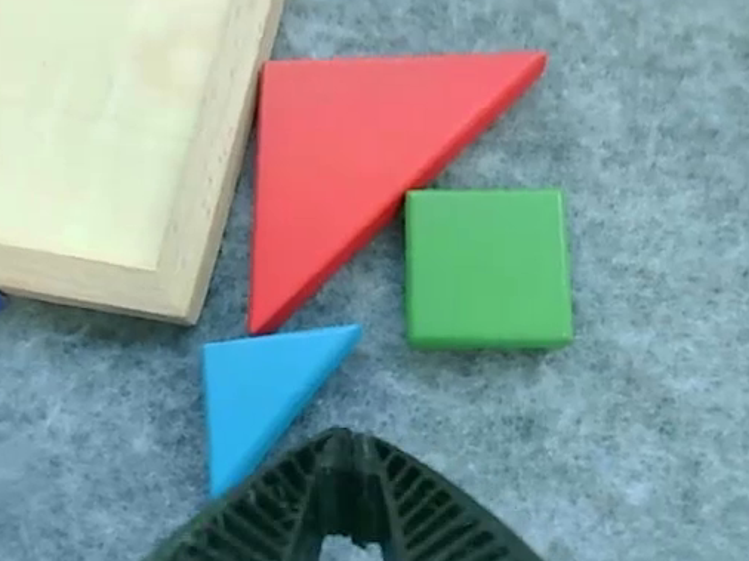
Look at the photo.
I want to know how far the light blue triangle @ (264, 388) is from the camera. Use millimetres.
Approx. 139 millimetres.
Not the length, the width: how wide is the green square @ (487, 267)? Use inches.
Approx. 1.4 inches.
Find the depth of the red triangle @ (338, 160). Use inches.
Approx. 6.0 inches.
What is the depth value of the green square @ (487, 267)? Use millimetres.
Approx. 143 millimetres.
